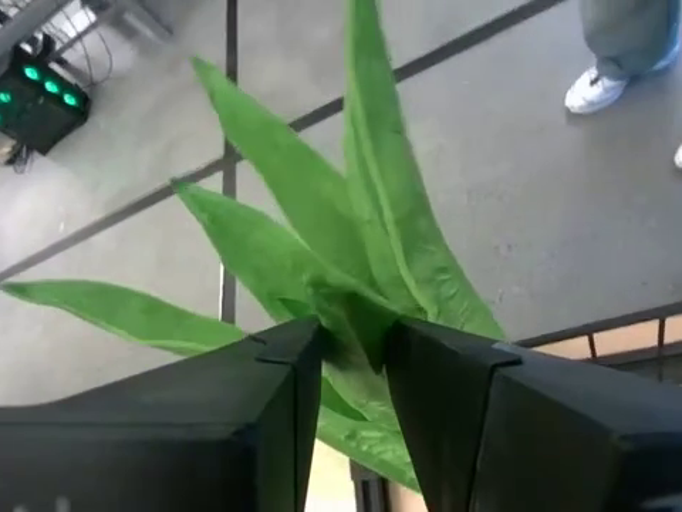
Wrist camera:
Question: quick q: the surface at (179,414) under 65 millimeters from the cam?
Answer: yep

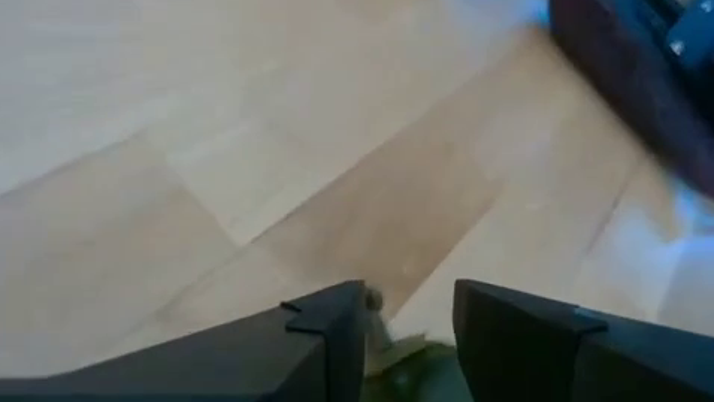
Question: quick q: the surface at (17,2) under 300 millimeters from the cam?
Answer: yep

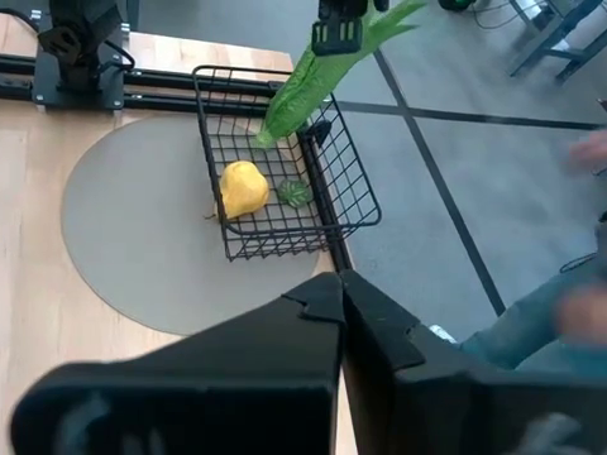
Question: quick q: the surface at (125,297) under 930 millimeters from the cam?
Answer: yep

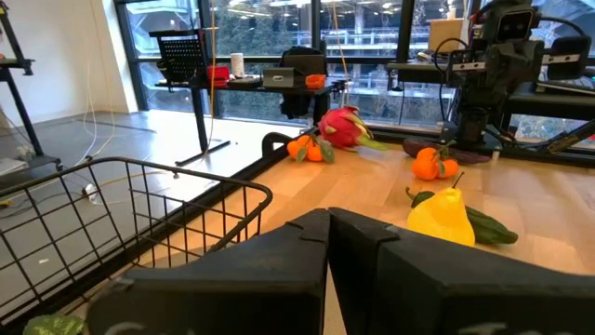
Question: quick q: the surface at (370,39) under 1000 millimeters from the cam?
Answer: nope

